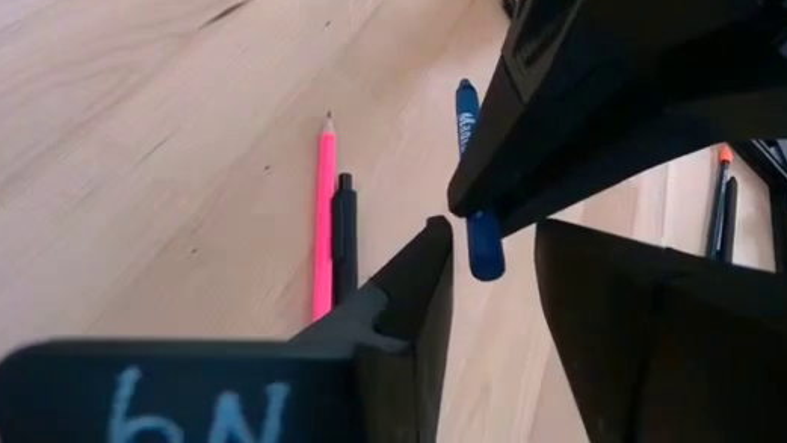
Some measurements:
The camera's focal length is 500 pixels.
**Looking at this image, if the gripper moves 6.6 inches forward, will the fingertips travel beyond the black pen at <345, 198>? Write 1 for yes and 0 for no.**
1

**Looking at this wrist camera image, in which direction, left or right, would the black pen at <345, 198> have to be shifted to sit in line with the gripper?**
right

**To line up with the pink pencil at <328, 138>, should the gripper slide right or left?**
left

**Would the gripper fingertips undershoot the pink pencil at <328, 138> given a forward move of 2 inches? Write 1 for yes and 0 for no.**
1

